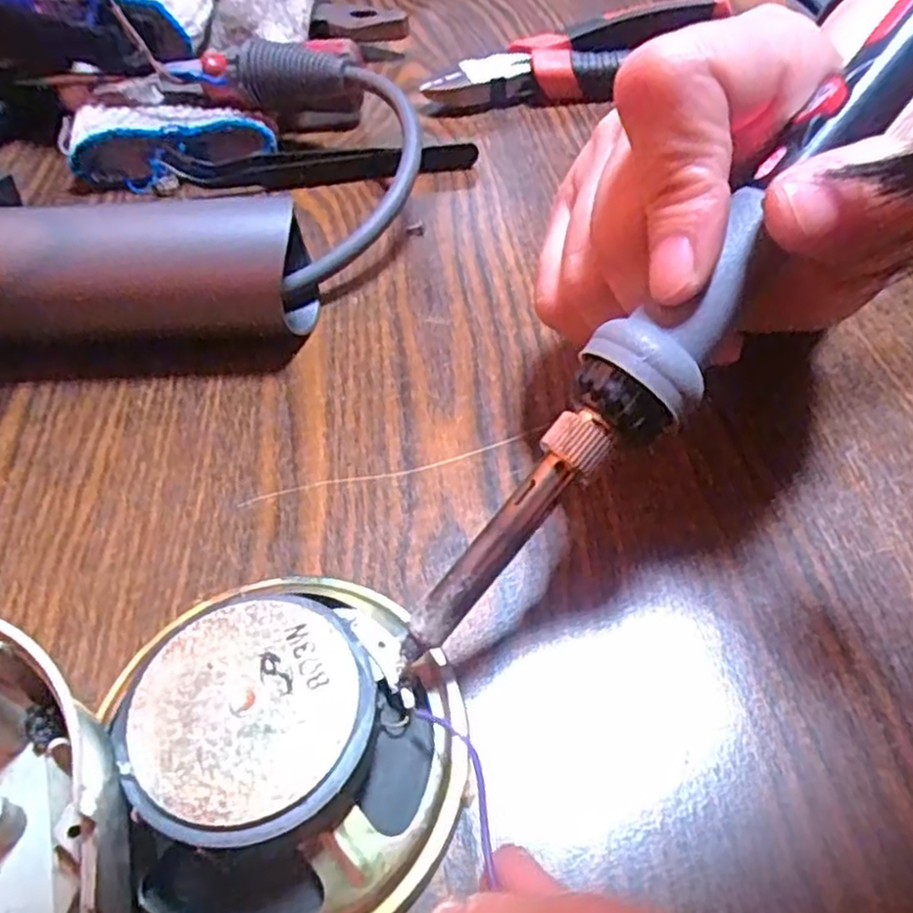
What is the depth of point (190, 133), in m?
0.281
